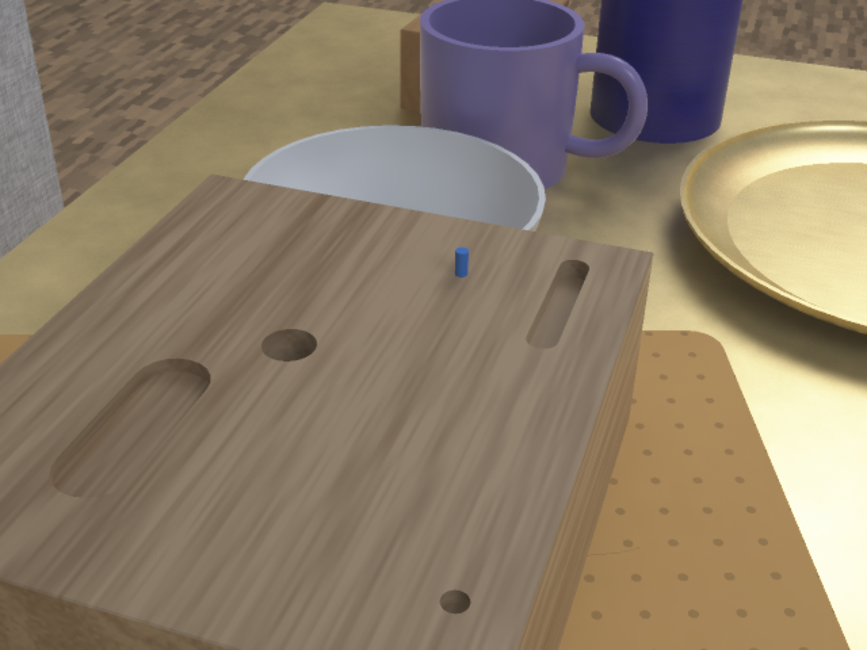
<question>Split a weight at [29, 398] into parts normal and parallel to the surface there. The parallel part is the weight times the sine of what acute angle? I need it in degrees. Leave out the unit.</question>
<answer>0</answer>
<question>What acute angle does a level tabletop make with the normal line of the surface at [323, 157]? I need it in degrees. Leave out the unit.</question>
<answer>25</answer>
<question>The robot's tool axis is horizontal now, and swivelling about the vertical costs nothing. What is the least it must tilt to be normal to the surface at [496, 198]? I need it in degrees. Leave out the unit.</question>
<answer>39</answer>
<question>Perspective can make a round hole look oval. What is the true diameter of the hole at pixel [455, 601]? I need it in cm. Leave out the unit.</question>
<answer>0.7</answer>
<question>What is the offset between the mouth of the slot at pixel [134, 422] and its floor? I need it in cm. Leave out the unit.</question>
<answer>0.5</answer>
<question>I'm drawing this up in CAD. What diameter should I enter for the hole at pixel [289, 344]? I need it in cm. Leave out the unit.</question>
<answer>1.8</answer>
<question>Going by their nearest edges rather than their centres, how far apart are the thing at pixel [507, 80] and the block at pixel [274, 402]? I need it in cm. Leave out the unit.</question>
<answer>16.0</answer>
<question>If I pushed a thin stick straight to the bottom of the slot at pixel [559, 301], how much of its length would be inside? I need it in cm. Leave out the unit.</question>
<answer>0.7</answer>
